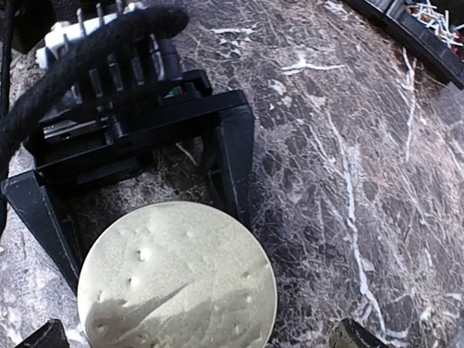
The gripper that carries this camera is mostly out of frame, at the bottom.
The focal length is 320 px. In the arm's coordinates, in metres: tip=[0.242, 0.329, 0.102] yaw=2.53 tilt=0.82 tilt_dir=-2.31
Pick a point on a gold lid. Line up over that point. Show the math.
Gold lid: at (177, 296)
Where the gripper would land: (192, 334)
Gap right in the image: about -0.006 m
Gap up in the image: about 0.015 m
Image right, in the arm's axes = (cos(yaw), sin(yaw)) = (cos(2.53), sin(2.53)) = (-0.819, 0.574)
Image up, in the arm's axes = (-sin(yaw), cos(yaw)) = (-0.574, -0.819)
Move = gap right * image right + gap up * image up = -0.006 * (-0.819, 0.574) + 0.015 * (-0.574, -0.819) = (-0.004, -0.016) m
Target = tip + move = (0.242, 0.329) + (-0.004, -0.016) = (0.238, 0.313) m
Distance to move = sqrt((-0.004)^2 + (-0.016)^2) = 0.016 m
Lined up to begin with (within 0.02 m)? 0.016 < 0.02, so yes
